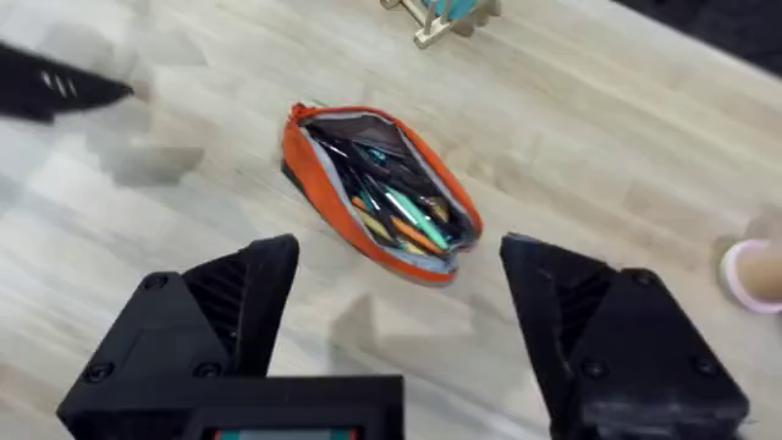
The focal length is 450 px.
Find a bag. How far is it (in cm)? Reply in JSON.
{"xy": [380, 190], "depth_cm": 45.7}
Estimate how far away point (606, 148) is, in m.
0.536
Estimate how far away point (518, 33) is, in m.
0.564
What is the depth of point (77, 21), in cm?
51.3
